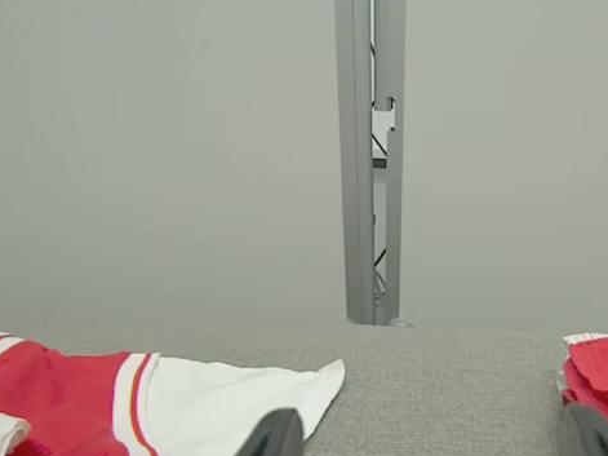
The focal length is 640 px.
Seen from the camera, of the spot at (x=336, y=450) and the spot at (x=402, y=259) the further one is the spot at (x=402, y=259).
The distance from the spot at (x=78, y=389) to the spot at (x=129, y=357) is 0.047 meters.
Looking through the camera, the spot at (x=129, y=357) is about 0.412 meters away.
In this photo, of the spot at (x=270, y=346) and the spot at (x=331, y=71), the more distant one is the spot at (x=331, y=71).
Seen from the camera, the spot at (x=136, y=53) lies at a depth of 0.774 meters.
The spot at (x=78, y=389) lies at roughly 0.370 meters from the camera.
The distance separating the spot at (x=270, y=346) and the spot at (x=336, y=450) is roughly 0.140 meters.
